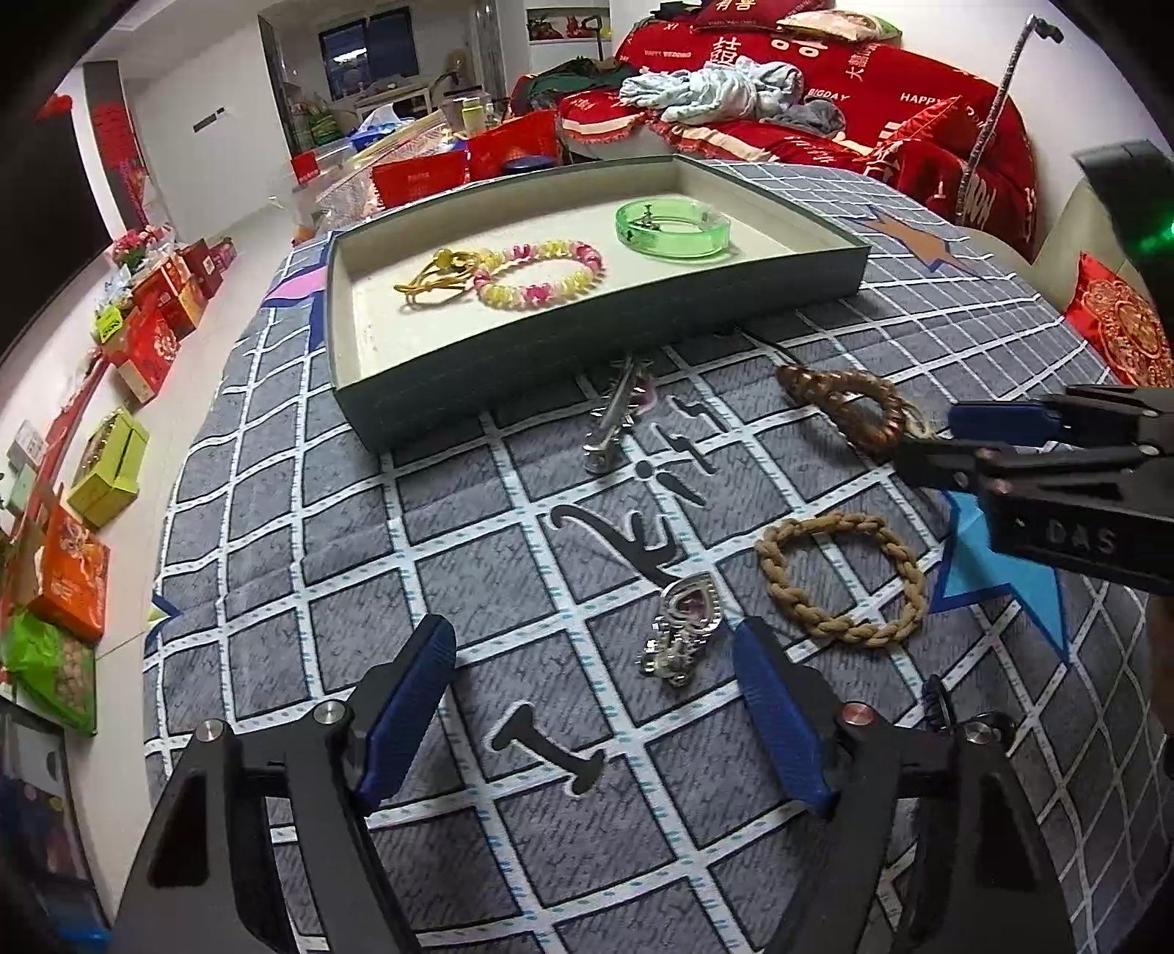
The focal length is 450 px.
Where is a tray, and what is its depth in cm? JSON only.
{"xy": [405, 369], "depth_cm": 14.4}
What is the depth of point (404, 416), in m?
0.16
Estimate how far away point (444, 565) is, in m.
0.14
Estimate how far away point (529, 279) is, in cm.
23.1
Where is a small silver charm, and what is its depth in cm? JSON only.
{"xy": [687, 621], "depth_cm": 12.4}
